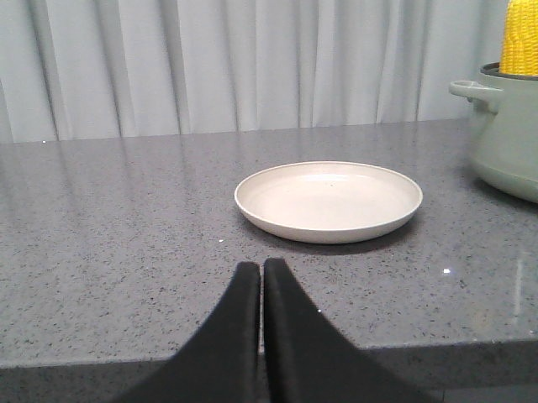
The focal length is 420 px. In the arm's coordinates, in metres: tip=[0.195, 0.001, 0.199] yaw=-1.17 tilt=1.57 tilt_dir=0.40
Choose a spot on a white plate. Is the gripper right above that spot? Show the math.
White plate: at (316, 201)
Spot straight below the gripper: below the picture
Gap right in the picture ~ 0.065 m
Gap up in the picture ~ 0.332 m
Picture right, in the arm's axes = (cos(yaw), sin(yaw)) = (cos(-1.17), sin(-1.17)) = (0.390, -0.921)
Picture up, in the arm's axes = (-sin(yaw), cos(yaw)) = (0.921, 0.390)
Move = gap right * picture right + gap up * picture up = 0.065 * (0.390, -0.921) + 0.332 * (0.921, 0.390) = (0.331, 0.070) m
New position = tip + move = (0.195, 0.001) + (0.331, 0.070) = (0.526, 0.071) m
Distance to move = sqrt(0.331**2 + 0.070**2) = 0.338 m
Lined up (within 0.02 m)? 0.338 >= 0.02, so no
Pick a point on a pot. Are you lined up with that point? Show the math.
Pot: at (503, 119)
Spot straight below the gripper: below the picture
Gap right in the picture ~ 0.254 m
Gap up in the picture ~ 0.319 m
Picture right, in the arm's axes = (cos(yaw), sin(yaw)) = (cos(-1.17), sin(-1.17)) = (0.390, -0.921)
Picture up, in the arm's axes = (-sin(yaw), cos(yaw)) = (0.921, 0.390)
Move = gap right * picture right + gap up * picture up = 0.254 * (0.390, -0.921) + 0.319 * (0.921, 0.390) = (0.393, -0.110) m
New position = tip + move = (0.195, 0.001) + (0.393, -0.110) = (0.588, -0.109) m
Distance to move = sqrt(0.393**2 + (-0.110)**2) = 0.408 m
Lined up (within 0.02 m)? 0.408 >= 0.02, so no
